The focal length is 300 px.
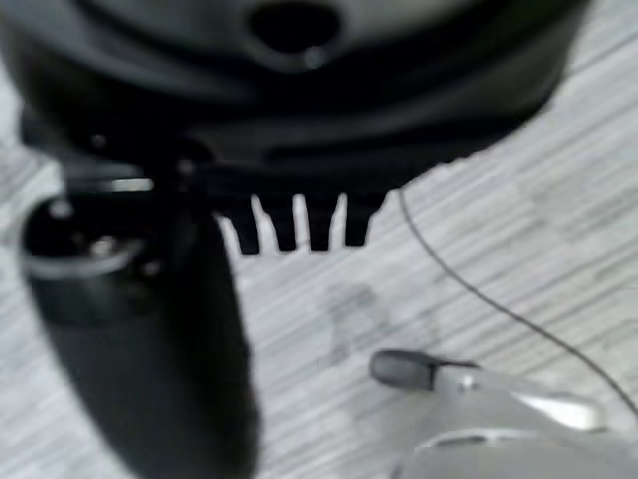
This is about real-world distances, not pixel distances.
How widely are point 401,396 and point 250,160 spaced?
0.645 meters

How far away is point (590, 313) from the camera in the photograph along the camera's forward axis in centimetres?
55.1

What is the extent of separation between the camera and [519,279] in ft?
1.932

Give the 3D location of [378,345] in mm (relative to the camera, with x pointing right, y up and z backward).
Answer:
(126, -199, -622)

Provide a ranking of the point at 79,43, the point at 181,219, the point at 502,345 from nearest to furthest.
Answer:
the point at 79,43 < the point at 181,219 < the point at 502,345

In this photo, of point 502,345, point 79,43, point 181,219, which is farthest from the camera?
point 502,345

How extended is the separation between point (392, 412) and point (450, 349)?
16.9 cm

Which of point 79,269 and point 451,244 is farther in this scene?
point 451,244

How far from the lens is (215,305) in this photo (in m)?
0.076

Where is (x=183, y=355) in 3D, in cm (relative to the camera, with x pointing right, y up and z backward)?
(-3.1, -2.5, -7.0)

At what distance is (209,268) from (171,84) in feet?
0.135

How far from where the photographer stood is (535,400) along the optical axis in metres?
0.279

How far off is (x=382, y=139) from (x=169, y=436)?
85 millimetres

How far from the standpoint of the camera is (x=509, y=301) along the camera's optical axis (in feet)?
1.931

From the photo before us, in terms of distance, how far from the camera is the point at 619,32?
58.9 cm

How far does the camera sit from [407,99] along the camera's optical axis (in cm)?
4.9

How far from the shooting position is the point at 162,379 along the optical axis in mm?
69

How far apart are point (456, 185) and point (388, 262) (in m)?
0.222

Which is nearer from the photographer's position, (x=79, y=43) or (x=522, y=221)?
(x=79, y=43)

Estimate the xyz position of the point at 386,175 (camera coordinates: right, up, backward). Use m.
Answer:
(0.015, 0.016, -0.066)

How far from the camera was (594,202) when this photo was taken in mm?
569

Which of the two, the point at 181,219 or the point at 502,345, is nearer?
the point at 181,219

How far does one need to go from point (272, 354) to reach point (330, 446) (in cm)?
22.4
